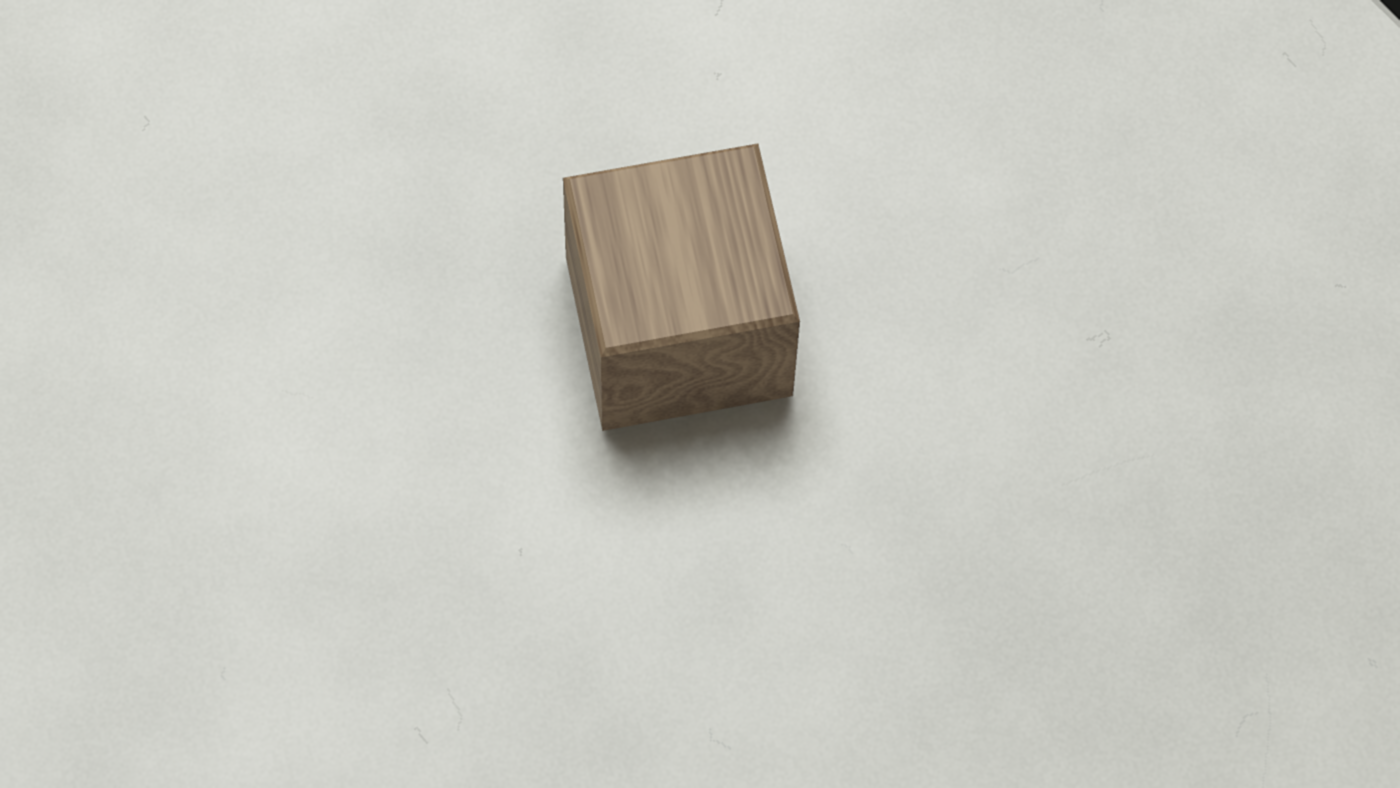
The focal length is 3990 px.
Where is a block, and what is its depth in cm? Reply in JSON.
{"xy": [680, 286], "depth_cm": 58.1}
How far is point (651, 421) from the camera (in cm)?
60.3
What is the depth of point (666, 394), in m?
0.595
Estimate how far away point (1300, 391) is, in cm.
60.8
